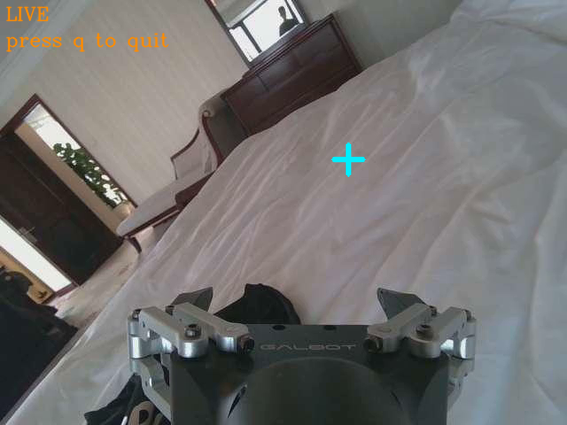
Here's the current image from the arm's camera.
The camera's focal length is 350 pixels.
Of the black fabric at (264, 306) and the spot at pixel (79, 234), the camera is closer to the black fabric at (264, 306).
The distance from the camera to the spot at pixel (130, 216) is 13.0 feet.
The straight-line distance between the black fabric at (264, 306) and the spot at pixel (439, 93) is 1.8 feet.
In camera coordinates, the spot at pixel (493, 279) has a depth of 1.0 feet.
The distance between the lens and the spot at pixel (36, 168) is 14.7 feet.
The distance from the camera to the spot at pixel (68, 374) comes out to 2.1 feet.
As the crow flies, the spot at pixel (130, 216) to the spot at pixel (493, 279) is 13.5 feet.
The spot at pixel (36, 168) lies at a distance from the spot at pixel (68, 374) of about 15.8 feet.
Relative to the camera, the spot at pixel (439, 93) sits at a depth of 2.3 feet.
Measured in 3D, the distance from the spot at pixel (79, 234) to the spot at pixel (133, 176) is 4.0 feet.
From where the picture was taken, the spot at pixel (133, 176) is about 14.2 feet away.
